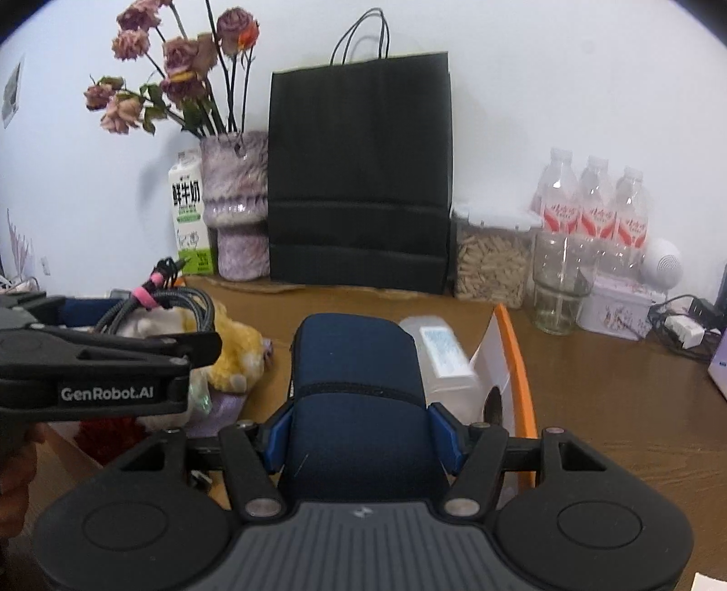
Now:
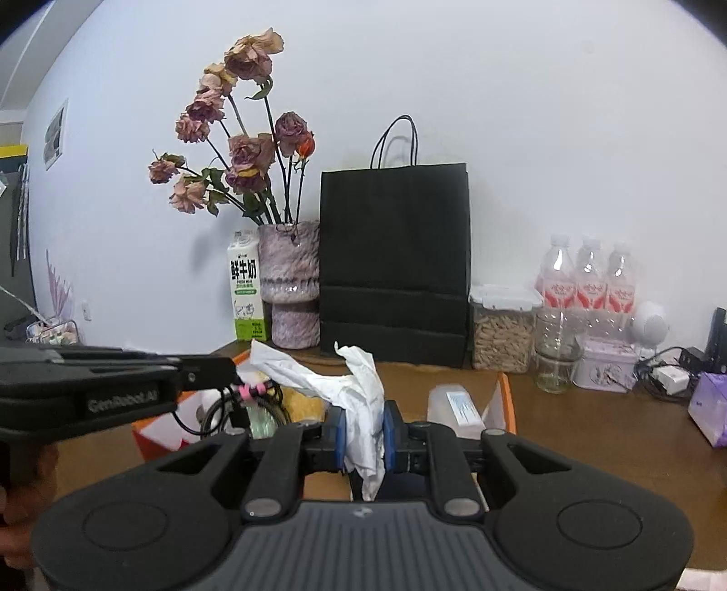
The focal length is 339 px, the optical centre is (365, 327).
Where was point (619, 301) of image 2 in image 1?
[630, 232]
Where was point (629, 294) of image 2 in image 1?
[641, 226]
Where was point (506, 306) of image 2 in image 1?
[498, 224]
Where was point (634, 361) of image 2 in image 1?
[648, 304]
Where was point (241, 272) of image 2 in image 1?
[183, 196]
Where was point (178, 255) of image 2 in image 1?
[126, 189]
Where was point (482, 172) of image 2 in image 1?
[467, 76]
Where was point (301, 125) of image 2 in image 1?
[246, 18]
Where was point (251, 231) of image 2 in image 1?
[195, 149]
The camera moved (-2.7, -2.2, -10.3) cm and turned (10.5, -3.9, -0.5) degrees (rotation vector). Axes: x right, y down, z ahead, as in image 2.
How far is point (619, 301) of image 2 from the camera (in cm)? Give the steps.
Match in image 1: (630, 232)
Lens distortion: too large to triangulate
Estimated depth ≈ 46.1 cm
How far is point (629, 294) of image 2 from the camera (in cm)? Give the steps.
Match in image 1: (641, 226)
Lens distortion: too large to triangulate
Estimated depth ≈ 45.1 cm
